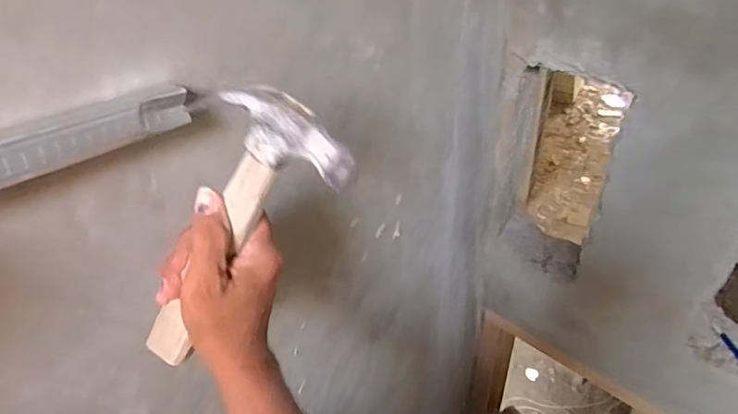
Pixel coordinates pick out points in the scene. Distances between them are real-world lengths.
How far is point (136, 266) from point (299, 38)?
0.822 feet

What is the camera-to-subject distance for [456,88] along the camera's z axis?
72.6cm

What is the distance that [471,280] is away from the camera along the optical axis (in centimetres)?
108.4

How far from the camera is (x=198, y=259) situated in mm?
360

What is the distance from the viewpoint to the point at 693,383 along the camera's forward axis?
3.214ft

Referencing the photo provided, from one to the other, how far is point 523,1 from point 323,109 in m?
0.351

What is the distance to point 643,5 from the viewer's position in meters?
0.601

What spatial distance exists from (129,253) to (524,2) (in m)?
0.577

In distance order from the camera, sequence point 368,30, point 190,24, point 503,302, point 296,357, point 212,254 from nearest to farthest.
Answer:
point 212,254
point 190,24
point 368,30
point 296,357
point 503,302

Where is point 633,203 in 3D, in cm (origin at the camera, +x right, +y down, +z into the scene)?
(39.0, -0.5, 77.7)

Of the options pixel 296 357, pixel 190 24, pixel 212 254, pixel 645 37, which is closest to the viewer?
pixel 212 254

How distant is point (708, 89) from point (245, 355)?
1.901ft

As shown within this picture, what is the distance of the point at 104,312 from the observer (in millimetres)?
457

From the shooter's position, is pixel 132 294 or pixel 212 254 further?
pixel 132 294

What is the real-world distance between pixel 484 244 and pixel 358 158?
1.714ft

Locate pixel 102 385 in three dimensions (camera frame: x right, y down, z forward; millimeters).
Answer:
(-250, 167, 493)

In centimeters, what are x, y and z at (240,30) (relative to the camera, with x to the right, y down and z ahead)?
(-10.7, -14.7, 43.8)

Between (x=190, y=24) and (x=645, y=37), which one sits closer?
(x=190, y=24)

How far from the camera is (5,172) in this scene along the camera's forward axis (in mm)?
323

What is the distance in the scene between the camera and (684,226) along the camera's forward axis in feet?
2.438

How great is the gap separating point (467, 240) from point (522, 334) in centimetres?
34.5

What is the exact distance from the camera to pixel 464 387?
1385 millimetres
